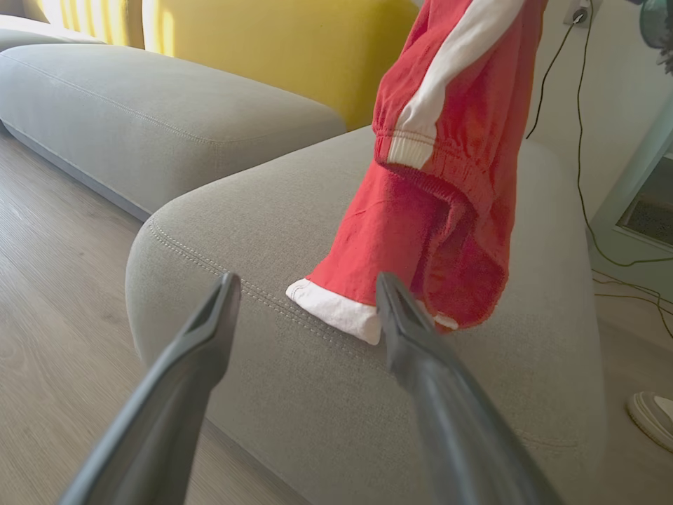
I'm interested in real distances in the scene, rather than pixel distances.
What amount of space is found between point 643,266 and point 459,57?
1417mm

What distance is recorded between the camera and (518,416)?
297mm

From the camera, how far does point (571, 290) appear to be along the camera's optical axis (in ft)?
1.44

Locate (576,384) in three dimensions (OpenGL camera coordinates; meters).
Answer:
(0.224, -0.123, -0.330)

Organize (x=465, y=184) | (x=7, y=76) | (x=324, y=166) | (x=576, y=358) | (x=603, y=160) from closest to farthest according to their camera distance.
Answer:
(x=465, y=184) → (x=576, y=358) → (x=324, y=166) → (x=7, y=76) → (x=603, y=160)

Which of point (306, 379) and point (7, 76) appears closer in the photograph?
point (306, 379)

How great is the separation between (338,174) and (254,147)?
0.28m

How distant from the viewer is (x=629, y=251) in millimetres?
1192

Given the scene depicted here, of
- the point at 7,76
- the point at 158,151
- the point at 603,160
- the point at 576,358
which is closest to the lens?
the point at 576,358

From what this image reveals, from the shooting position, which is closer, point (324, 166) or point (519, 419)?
point (519, 419)

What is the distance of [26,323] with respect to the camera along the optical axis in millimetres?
632

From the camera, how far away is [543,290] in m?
0.41

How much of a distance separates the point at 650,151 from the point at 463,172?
132.6 cm

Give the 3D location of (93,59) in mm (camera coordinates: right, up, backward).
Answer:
(-749, 597, -974)

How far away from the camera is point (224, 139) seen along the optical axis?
0.68m

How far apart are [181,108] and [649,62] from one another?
140.3cm

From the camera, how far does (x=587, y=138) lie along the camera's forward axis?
1.22 metres

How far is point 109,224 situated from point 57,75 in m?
0.44

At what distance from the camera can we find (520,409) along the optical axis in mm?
301

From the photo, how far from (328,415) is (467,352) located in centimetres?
14.5

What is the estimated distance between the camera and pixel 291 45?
1056mm

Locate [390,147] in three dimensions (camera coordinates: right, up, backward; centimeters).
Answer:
(2.9, 5.8, -18.8)

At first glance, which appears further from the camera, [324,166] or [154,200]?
[154,200]
